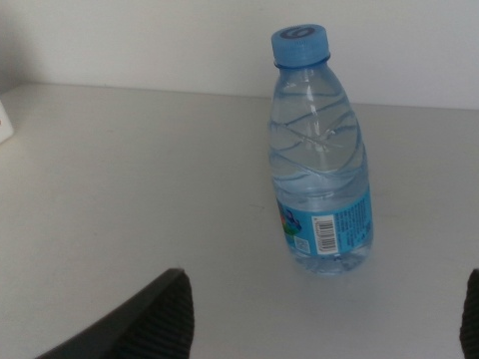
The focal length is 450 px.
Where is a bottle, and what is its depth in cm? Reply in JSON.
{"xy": [317, 149], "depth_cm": 26.3}
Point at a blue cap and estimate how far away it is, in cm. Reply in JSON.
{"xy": [299, 41], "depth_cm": 24.2}
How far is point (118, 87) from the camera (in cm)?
67.9
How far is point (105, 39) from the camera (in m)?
0.63
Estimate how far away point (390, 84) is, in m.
0.51
